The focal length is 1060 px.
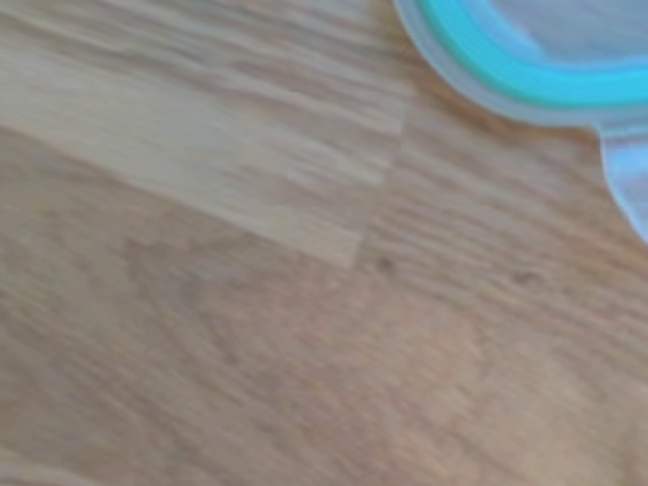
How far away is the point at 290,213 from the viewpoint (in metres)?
0.202

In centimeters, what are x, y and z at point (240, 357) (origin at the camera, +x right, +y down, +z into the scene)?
(-1.6, 2.1, 20.0)

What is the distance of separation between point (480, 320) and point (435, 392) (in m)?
0.017

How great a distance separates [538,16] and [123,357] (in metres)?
0.105

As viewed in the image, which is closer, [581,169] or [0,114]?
[0,114]

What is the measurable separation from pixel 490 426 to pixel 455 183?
0.048m

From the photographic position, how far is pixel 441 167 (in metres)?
0.208

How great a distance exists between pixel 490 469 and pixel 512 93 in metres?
0.073

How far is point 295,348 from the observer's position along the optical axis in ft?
0.664

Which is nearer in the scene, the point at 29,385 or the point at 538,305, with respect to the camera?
the point at 29,385

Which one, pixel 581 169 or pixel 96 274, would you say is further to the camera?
pixel 581 169

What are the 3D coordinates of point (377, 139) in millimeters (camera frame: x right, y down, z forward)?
(10, -20, 205)

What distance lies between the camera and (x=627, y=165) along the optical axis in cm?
21.6

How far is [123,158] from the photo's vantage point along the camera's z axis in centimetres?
19.5

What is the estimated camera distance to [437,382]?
8.22 inches

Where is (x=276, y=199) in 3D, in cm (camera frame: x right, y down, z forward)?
(-0.9, -0.8, 20.1)

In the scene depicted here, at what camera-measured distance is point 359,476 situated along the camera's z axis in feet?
0.675

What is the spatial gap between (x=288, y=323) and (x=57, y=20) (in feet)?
0.232

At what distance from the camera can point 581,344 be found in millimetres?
215

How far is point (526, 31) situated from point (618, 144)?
30 millimetres

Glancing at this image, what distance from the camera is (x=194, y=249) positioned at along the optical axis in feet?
0.649
